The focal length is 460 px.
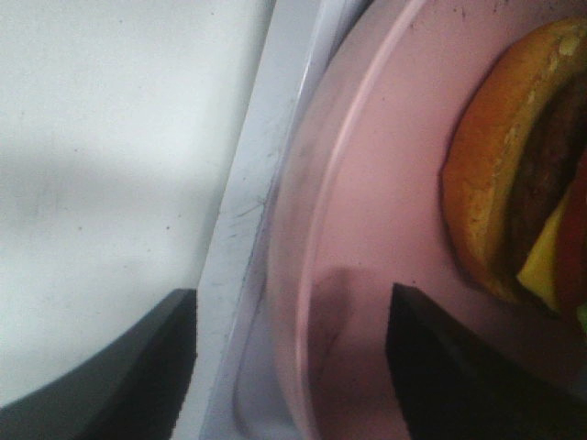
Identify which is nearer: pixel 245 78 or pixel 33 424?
pixel 33 424

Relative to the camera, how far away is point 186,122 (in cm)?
17.6

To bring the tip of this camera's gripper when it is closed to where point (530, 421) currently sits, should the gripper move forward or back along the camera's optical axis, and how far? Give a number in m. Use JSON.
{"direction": "back", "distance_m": 0.058}

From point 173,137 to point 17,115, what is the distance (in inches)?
1.99

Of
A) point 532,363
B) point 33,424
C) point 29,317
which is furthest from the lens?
point 532,363

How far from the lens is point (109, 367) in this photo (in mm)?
79

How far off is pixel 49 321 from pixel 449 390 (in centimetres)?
14.4

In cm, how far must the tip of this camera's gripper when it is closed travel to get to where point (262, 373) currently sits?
6.7

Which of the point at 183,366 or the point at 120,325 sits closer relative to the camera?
the point at 183,366

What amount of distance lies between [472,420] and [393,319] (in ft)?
0.146

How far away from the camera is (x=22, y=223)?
15.5 centimetres

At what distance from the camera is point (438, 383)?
90 millimetres

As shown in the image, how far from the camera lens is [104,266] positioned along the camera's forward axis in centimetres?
17.3

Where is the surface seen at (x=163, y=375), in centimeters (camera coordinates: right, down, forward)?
(-2.6, 3.5, 9.3)

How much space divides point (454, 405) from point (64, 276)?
0.140 m

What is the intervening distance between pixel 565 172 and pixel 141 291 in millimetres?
158

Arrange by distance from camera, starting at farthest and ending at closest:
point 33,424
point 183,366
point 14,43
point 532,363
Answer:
point 532,363 → point 14,43 → point 183,366 → point 33,424

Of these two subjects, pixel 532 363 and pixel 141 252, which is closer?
pixel 141 252

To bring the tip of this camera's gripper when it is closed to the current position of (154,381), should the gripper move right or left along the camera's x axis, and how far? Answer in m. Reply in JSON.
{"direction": "left", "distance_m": 0.026}

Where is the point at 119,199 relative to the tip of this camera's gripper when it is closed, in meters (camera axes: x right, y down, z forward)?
(-0.065, -0.032, 0.050)

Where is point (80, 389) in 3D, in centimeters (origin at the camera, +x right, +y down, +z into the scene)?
(-3.3, 2.9, 7.2)

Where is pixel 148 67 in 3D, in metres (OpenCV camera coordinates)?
(-0.052, -0.048, 0.164)

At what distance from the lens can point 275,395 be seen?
183 millimetres

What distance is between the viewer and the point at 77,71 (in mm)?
153

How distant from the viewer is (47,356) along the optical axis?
0.171 metres

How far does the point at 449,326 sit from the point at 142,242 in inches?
4.91

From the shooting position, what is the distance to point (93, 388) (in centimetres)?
7.3
